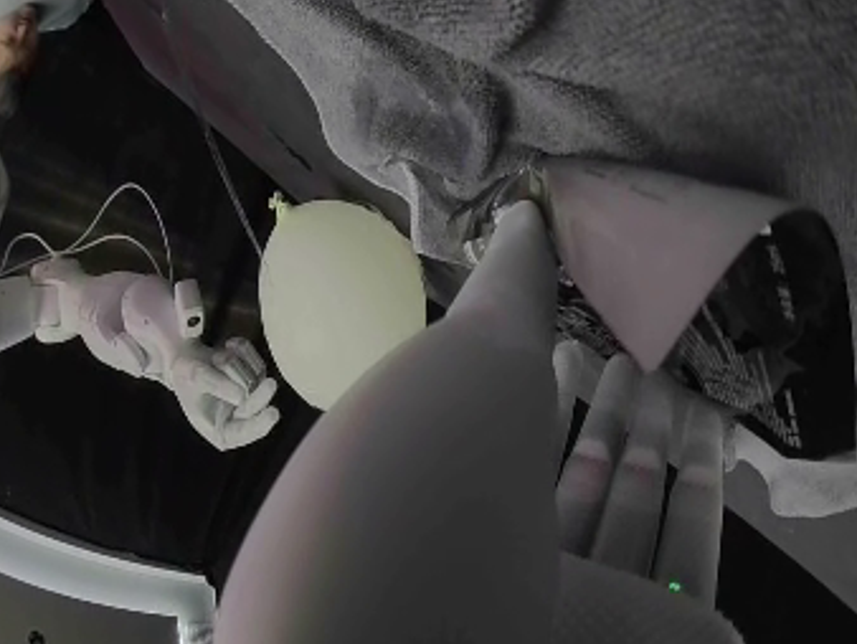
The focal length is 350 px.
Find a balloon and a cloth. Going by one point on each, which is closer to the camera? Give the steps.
Balloon: at (343, 287), depth ≈ 26.5 cm
Cloth: at (503, 16), depth ≈ 4.5 cm
Comparison: 4.5 < 26.5
Closer to the camera: cloth
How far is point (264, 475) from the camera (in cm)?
131.8
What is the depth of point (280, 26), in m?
0.099
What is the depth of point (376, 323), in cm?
28.0
